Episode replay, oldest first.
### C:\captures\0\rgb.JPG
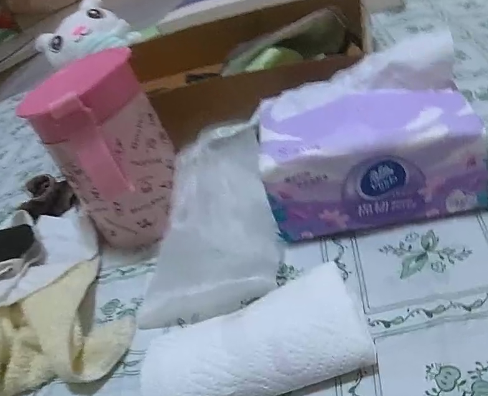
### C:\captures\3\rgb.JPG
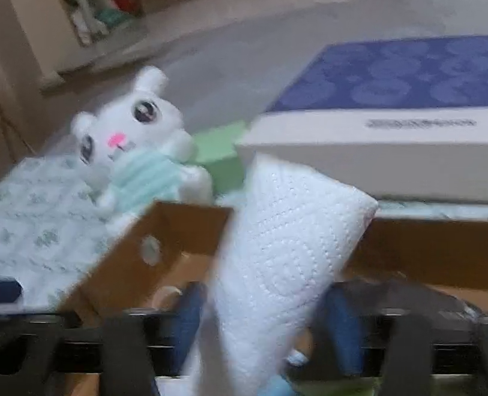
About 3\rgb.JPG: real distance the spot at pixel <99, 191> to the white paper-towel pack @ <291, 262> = 0.368 m
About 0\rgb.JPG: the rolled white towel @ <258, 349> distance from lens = 0.214 m
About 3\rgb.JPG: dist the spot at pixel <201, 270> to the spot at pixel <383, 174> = 0.179 m
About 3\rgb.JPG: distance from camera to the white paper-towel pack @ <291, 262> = 0.131 m
